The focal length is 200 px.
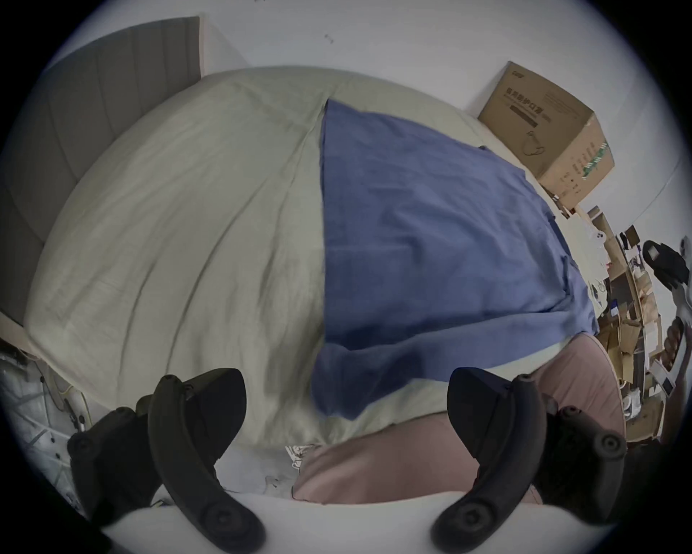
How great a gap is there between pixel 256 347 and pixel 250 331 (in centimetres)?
1.2

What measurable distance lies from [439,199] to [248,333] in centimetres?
25.1

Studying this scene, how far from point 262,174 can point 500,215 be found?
0.35 meters

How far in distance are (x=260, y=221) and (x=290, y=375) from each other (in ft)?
0.42

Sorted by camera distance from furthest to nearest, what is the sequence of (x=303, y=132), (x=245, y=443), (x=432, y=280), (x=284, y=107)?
(x=284, y=107) → (x=303, y=132) → (x=432, y=280) → (x=245, y=443)

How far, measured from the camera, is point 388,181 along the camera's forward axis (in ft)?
0.72

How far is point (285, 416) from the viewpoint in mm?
122

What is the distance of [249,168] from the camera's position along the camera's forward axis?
0.19 meters

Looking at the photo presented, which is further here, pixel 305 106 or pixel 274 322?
pixel 305 106

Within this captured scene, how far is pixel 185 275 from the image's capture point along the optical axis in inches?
5.19

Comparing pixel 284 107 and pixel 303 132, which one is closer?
pixel 303 132

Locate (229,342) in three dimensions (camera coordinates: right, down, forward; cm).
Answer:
(-8.0, 4.4, 12.3)

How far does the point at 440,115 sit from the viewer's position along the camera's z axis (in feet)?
1.62

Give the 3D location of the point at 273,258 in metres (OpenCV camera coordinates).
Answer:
(-0.057, -0.015, 0.154)

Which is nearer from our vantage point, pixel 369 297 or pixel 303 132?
pixel 369 297

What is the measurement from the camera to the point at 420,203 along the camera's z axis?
21.6 centimetres

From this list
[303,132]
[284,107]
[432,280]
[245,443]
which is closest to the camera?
[245,443]

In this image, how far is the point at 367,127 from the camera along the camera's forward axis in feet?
0.93

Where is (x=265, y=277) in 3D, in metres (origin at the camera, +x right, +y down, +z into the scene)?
(-0.061, 0.000, 0.147)

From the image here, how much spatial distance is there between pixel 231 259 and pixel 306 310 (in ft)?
0.24

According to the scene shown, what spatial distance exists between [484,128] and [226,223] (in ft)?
3.83

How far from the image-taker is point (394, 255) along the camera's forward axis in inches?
7.30

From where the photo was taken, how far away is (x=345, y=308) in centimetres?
15.6
